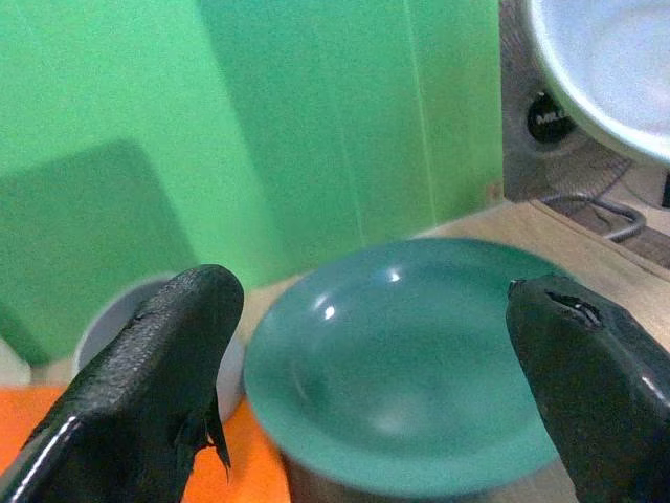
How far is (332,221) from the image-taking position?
0.414 meters

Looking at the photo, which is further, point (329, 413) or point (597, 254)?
point (597, 254)

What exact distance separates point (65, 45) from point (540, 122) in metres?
0.672

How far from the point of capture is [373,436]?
9.49 inches

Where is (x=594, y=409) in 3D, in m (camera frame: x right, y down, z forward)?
(0.042, 0.026, 0.069)

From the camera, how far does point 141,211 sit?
1.208ft

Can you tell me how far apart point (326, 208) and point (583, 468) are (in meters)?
0.348

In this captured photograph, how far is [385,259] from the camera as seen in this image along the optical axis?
34.4 cm

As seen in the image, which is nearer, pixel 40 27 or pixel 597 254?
pixel 40 27

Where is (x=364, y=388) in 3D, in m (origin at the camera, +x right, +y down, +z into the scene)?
(0.017, 0.087, 0.271)

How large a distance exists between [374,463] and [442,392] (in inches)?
2.68

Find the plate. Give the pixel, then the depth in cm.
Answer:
(403, 356), 28.3 cm

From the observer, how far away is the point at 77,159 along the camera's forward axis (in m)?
0.339

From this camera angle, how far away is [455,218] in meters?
0.450

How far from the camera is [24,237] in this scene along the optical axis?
35.5 centimetres

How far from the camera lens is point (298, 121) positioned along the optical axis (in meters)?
0.368

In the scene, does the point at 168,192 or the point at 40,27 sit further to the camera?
the point at 168,192

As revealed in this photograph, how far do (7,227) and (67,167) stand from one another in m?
0.073
